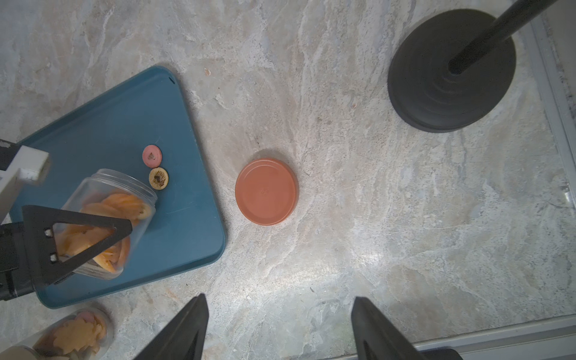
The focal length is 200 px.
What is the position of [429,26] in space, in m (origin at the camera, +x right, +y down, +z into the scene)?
(0.162, -0.164, 0.216)

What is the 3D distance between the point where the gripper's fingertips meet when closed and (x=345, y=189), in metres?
0.191

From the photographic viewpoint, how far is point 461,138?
0.230 metres

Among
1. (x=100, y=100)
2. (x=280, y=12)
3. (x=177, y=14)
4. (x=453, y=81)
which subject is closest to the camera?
(x=453, y=81)

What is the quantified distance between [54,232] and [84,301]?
0.789 feet

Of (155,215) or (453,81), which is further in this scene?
(155,215)

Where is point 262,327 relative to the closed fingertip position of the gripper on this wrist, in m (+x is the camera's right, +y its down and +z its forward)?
(-0.025, 0.135, 0.199)

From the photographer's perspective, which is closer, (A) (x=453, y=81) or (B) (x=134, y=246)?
(A) (x=453, y=81)

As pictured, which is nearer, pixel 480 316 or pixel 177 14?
pixel 480 316

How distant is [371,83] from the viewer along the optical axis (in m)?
0.243

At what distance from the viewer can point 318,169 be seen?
0.862 ft

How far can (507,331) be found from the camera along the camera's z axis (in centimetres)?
23.3

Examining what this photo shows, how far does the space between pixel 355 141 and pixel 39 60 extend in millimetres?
515

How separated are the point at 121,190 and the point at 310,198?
245 mm

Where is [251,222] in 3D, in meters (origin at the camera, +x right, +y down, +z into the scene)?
(-0.038, 0.042, 0.286)

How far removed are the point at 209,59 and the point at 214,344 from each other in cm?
39.1

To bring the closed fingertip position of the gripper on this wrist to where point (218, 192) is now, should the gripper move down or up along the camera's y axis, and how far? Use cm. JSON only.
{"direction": "up", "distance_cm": 4.9}

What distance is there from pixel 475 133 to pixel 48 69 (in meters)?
0.618

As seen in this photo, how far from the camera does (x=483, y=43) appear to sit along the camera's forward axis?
0.549ft

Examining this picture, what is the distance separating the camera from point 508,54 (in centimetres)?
20.4

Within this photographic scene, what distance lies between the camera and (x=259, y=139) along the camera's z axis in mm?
274

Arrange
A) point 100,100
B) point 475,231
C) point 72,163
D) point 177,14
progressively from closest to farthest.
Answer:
point 475,231
point 177,14
point 100,100
point 72,163

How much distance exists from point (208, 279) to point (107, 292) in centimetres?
18.3

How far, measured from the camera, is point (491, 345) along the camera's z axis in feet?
0.693

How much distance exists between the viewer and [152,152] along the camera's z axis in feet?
0.980

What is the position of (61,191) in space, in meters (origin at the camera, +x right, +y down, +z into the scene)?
(-0.366, 0.000, 0.340)

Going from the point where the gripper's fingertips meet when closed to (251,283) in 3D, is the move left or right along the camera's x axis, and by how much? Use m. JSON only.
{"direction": "left", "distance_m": 0.041}
